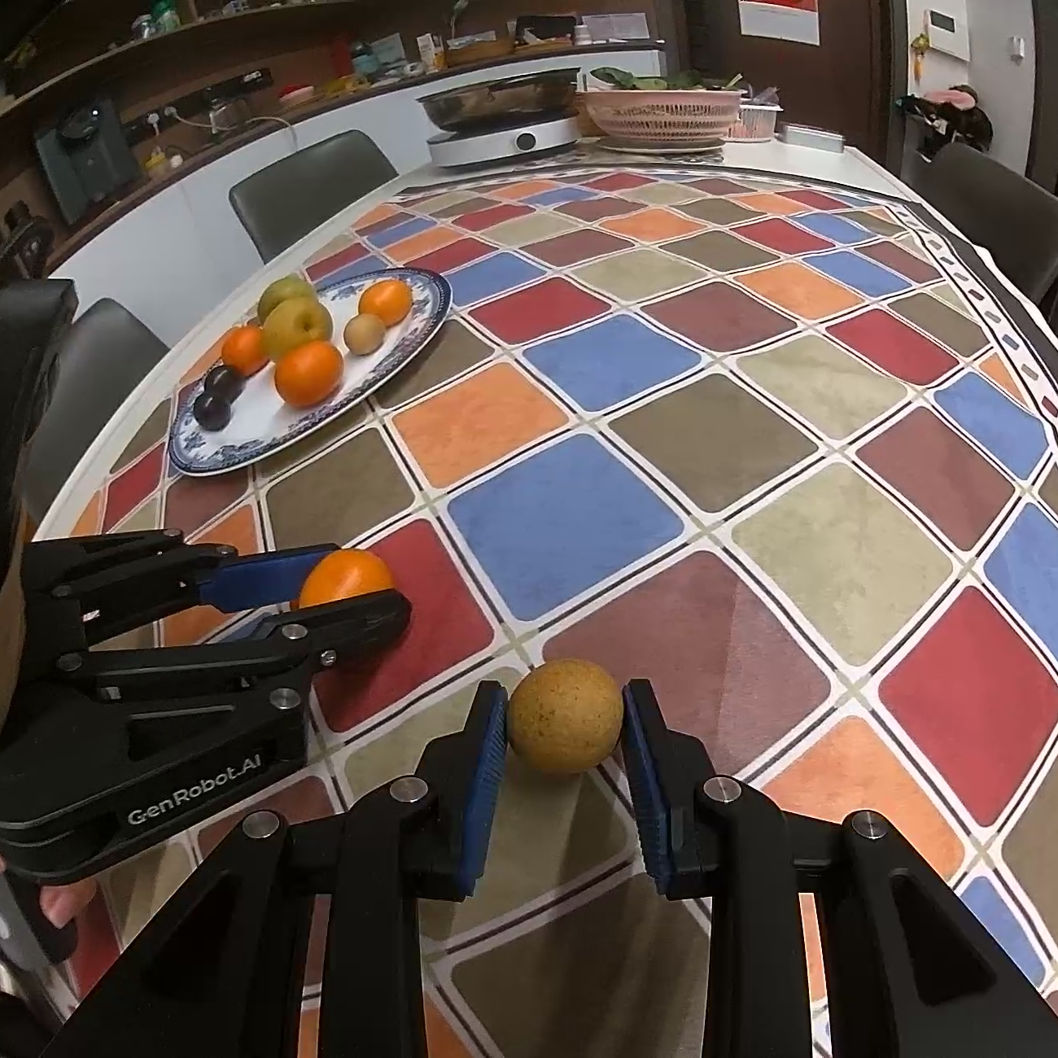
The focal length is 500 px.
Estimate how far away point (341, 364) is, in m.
0.242
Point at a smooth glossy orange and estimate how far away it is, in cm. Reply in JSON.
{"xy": [350, 570], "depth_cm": 15.4}
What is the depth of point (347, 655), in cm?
13.2
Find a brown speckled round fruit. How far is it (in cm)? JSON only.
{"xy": [566, 710], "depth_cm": 10.0}
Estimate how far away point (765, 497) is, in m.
0.175
